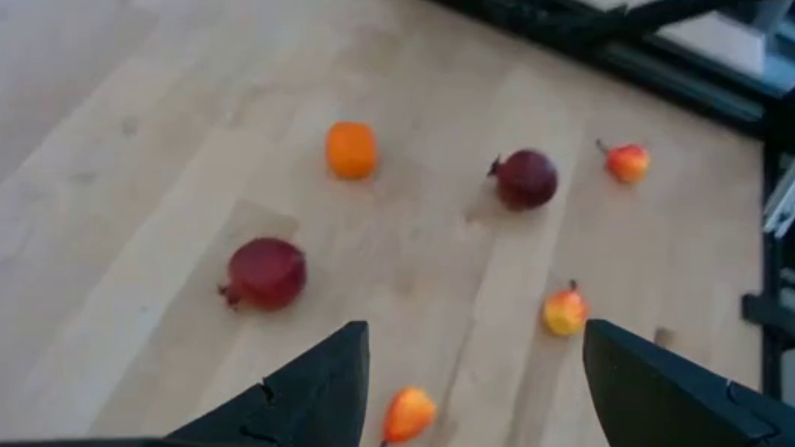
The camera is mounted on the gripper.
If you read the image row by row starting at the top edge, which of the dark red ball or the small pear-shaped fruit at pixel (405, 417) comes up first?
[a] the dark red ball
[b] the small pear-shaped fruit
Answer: a
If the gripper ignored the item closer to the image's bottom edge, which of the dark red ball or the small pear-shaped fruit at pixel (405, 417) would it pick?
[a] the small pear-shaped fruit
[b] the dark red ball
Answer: b
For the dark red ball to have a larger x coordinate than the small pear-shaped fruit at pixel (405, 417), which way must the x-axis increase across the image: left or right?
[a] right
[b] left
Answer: b
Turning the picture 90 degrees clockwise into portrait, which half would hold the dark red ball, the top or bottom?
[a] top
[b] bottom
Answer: a
